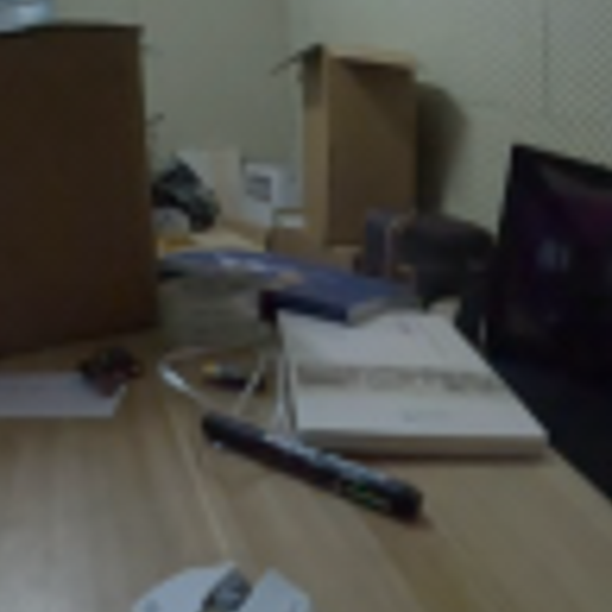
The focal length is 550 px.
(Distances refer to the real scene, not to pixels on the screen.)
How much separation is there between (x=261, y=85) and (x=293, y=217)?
1553mm

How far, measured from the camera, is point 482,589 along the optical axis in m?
0.228

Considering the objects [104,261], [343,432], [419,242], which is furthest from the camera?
[419,242]

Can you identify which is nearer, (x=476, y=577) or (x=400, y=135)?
(x=476, y=577)

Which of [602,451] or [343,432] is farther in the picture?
[602,451]

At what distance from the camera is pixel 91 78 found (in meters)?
0.444

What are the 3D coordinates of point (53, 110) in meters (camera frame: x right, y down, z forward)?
(-0.206, -0.186, 0.434)

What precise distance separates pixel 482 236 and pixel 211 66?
8.225ft

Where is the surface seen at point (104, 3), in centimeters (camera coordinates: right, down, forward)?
(-116.1, -216.9, 318.2)

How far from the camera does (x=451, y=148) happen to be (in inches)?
84.71

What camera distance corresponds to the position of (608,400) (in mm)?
1129

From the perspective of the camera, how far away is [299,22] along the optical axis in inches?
134.09

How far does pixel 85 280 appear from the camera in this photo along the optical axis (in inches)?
19.27

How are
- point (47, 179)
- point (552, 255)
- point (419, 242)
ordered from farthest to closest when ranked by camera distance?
point (419, 242) > point (552, 255) > point (47, 179)

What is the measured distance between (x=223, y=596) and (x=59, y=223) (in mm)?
410

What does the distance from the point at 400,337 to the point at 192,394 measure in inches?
7.84

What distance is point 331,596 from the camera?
0.221m

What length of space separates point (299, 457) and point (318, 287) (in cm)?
30.4

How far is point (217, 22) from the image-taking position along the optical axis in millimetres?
3472

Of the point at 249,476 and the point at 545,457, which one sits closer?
the point at 249,476

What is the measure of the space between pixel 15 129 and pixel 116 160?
0.097 meters

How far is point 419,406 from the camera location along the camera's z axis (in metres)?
0.367

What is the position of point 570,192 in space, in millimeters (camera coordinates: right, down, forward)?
(682, -323, 1254)
